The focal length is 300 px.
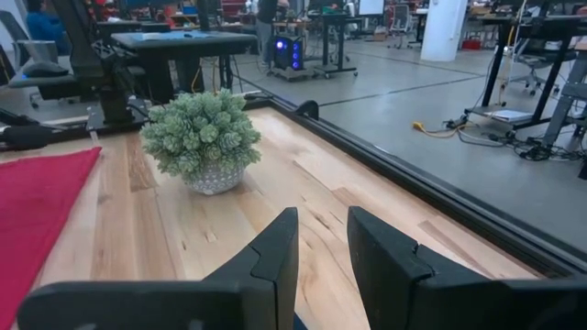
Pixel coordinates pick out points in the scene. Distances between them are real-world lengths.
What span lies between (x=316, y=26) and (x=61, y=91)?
4249 mm

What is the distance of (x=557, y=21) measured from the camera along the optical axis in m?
2.146

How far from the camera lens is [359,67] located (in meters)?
5.079

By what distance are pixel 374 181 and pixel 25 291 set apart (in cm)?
43.1

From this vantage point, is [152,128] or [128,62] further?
[128,62]

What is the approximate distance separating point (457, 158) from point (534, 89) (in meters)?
2.050

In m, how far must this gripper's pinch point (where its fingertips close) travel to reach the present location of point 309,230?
0.260

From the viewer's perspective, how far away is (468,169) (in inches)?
85.59

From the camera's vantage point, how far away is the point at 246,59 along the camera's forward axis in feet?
17.535

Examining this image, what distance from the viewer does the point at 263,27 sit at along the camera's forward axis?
427.8cm

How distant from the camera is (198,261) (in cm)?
31.8

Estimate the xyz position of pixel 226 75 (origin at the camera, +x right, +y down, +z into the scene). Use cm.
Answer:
(-35.6, -47.4, 155.3)

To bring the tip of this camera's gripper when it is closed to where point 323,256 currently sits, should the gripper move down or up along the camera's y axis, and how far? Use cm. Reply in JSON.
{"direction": "down", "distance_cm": 8.0}

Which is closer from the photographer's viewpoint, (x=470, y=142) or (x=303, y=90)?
(x=470, y=142)

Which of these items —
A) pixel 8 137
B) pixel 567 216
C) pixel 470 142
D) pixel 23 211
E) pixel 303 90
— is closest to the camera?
pixel 23 211

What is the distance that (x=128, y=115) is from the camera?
0.663m

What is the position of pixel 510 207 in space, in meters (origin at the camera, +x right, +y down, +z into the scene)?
(1.298, 0.249, 1.764)

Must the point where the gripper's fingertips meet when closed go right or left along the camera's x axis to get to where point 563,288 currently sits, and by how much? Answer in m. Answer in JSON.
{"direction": "right", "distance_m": 0.021}

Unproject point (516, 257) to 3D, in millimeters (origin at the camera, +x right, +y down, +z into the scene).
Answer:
(242, 99, 319)

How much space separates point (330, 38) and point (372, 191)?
16.092 ft

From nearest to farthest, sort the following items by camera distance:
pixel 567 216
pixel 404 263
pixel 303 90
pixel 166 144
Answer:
pixel 404 263
pixel 166 144
pixel 567 216
pixel 303 90

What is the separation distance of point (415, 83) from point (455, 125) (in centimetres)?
163.4

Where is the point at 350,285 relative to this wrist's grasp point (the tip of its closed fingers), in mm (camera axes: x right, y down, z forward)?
(45, 98, 180)

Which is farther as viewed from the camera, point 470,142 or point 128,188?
point 470,142

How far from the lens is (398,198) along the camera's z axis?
0.422m

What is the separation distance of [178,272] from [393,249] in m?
0.288

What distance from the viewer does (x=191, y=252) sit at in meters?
0.329
